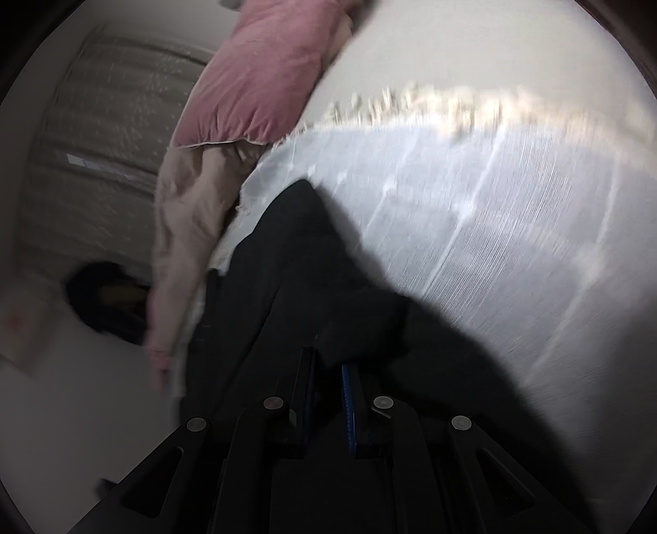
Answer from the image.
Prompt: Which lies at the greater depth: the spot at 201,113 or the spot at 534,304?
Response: the spot at 201,113

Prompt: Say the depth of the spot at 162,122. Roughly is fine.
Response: roughly 1291 mm

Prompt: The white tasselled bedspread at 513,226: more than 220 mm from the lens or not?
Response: no

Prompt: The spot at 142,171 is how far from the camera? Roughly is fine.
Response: roughly 1398 mm

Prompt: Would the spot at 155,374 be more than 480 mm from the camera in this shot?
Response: yes

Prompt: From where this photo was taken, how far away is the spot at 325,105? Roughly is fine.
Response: roughly 312 mm

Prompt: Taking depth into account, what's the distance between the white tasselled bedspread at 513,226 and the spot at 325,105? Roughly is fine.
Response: roughly 348 mm

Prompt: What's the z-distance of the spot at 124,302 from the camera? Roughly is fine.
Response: roughly 1499 mm

